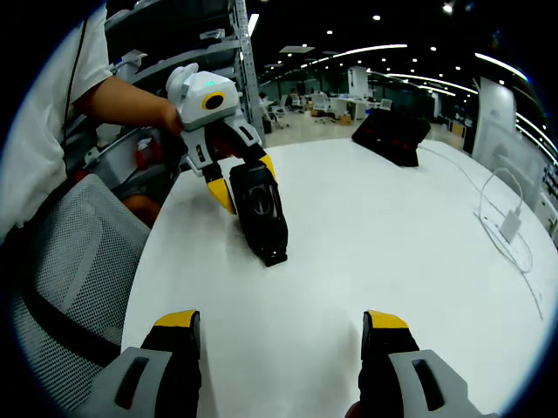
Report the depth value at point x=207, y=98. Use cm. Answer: 16.4 centimeters
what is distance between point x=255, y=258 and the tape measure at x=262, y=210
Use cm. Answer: 5.6 centimeters
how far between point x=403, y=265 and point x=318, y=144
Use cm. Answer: 39.6 centimeters
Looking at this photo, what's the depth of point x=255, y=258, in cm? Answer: 19.6 centimeters
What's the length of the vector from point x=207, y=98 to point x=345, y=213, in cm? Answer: 22.6 centimeters
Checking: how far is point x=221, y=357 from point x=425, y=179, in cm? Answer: 44.7 centimeters
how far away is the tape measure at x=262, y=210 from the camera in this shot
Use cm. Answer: 17.4 centimeters
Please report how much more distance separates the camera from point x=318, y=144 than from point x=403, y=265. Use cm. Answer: 29.8 centimeters
